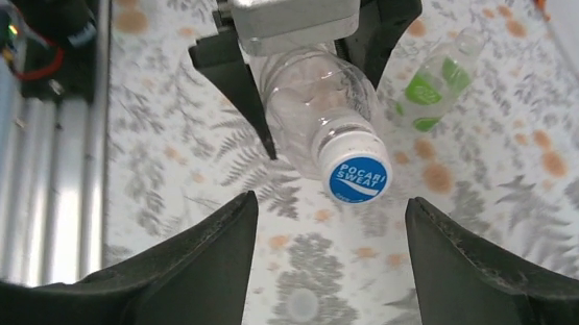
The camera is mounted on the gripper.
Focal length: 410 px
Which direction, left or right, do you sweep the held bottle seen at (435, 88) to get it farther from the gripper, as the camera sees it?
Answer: right
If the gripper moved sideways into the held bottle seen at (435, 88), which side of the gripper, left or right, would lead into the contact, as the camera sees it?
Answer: right
